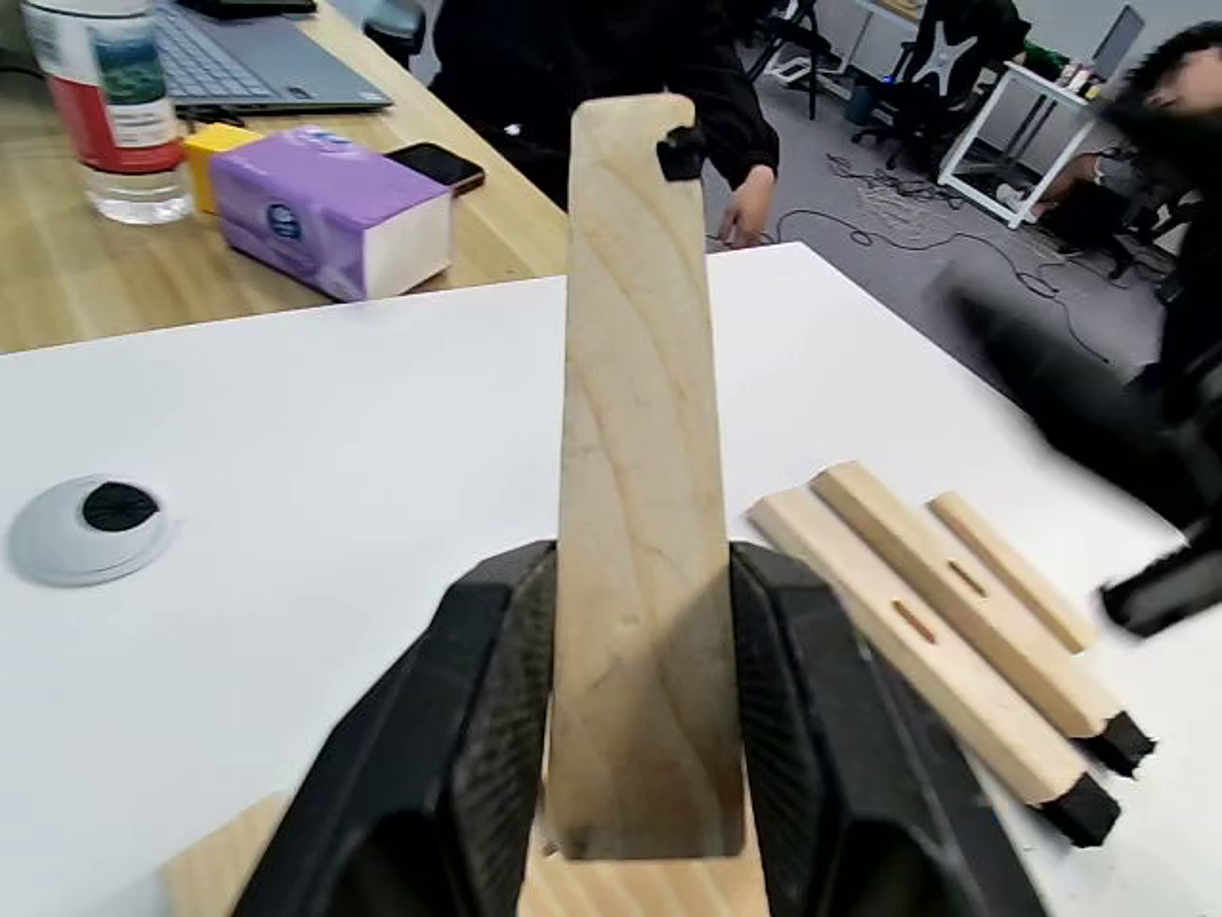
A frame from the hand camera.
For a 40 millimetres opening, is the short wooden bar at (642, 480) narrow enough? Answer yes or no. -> Yes.
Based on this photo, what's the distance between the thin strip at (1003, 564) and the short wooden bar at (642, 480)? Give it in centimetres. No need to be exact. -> Approx. 40 centimetres.
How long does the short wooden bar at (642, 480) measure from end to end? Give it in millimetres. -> Approx. 139 millimetres.
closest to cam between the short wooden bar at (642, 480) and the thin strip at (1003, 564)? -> The short wooden bar.
